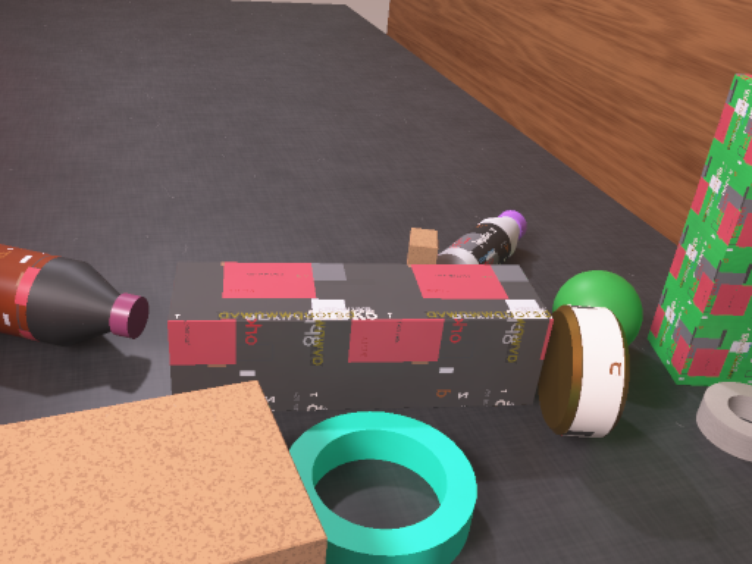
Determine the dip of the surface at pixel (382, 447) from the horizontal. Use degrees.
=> 90°
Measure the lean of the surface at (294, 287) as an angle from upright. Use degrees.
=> 90°
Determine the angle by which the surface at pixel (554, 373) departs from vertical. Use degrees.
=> 0°
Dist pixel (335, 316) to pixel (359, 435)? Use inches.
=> 3 in
